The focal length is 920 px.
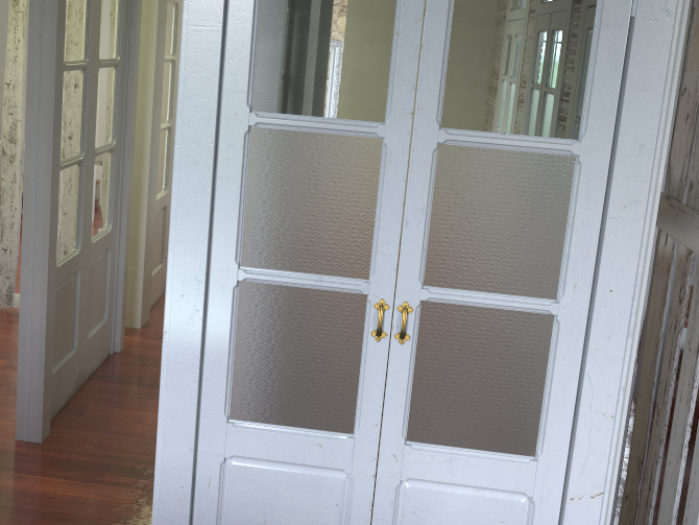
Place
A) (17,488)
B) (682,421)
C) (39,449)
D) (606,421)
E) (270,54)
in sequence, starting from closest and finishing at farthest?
(270,54) → (606,421) → (682,421) → (17,488) → (39,449)

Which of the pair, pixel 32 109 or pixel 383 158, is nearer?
pixel 383 158

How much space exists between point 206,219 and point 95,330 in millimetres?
2518

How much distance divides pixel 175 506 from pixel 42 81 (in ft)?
6.10

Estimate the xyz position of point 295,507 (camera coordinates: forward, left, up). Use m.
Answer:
(2.71, 0.16, -0.70)

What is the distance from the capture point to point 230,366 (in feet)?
8.58

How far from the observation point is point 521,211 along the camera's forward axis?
2486mm

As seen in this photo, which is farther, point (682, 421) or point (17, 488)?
point (17, 488)

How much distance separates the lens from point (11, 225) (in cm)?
550

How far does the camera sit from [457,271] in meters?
2.53

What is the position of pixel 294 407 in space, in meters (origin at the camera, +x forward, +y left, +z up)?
(2.64, 0.16, -0.41)

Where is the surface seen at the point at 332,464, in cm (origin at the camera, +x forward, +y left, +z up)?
(266, 5, -57)

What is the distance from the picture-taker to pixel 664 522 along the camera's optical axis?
3.01m

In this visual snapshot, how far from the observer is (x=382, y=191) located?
2.48 meters

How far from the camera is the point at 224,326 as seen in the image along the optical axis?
2.58 metres

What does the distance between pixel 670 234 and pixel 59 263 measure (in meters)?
2.55

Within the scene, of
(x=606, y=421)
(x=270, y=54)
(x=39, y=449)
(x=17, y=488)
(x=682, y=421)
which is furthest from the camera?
(x=39, y=449)

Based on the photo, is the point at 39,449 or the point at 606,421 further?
the point at 39,449

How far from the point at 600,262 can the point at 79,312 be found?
2798 mm

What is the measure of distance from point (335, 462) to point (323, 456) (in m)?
0.04

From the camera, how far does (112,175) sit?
4.78 metres

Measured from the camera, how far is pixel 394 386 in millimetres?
2598

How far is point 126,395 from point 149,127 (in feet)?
5.27
